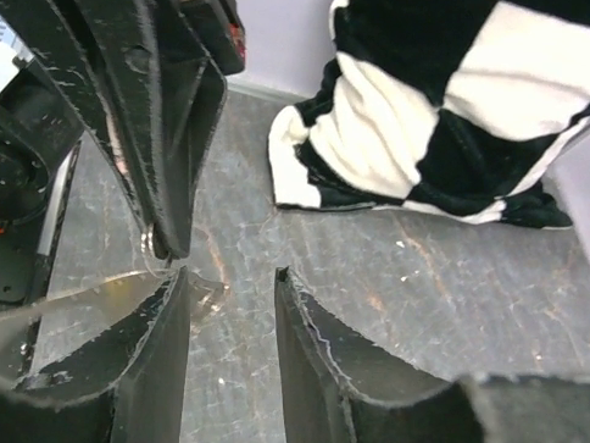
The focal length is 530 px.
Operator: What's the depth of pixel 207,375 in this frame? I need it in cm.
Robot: Approximately 46.0 cm
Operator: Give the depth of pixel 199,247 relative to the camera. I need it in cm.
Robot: Approximately 52.4 cm
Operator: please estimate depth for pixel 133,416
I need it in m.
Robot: Approximately 0.064 m
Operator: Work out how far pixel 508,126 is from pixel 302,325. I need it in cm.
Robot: Approximately 51.3 cm
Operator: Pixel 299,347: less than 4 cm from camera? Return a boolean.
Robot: False
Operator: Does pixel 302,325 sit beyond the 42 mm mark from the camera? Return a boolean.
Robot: True
